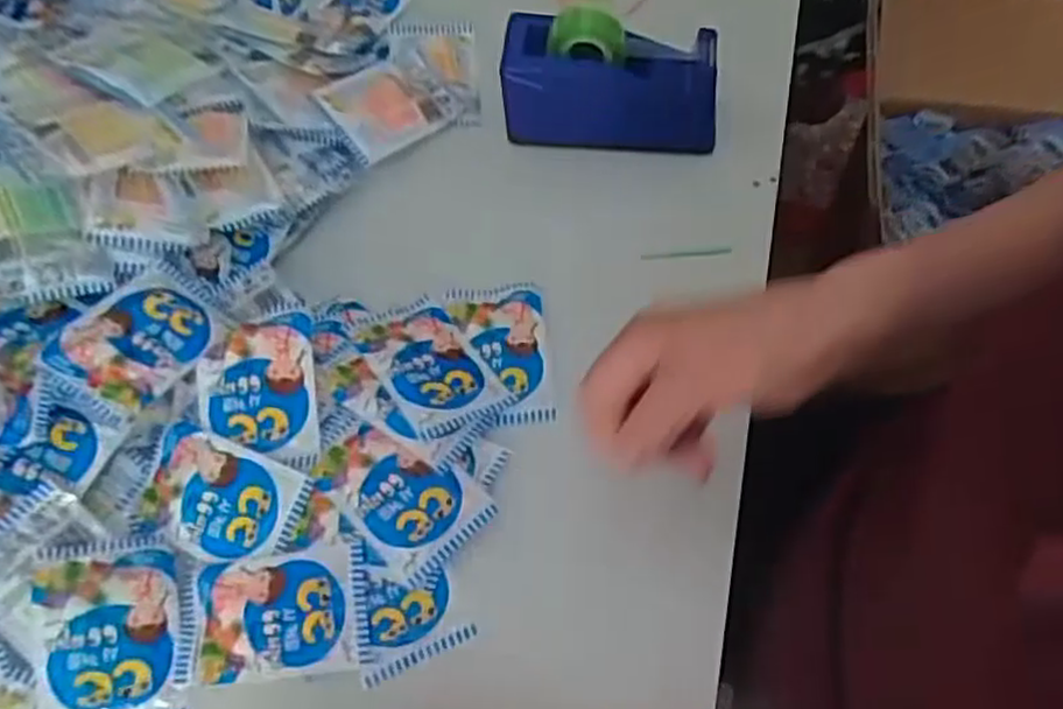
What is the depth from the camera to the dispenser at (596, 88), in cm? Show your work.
Edges: (500, 78), (716, 90)
Real size across the line of sight ≈ 15.1 cm
Size in the image = √((716 - 500)² + (90 - 78)²) = 216 px
Focal length ≈ 810 px
Depth = focal length · real size / size in the image = 810 · 15.1 / 216 = 56.6 cm
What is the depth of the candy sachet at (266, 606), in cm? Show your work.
Edges: (194, 615), (355, 615)
Real size across the line of sight ≈ 8.6 cm
Size in the image = 355 - 194 = 161 px
Depth = focal length · real size / size in the image = 810 · 8.6 / 161 = 43.3 cm
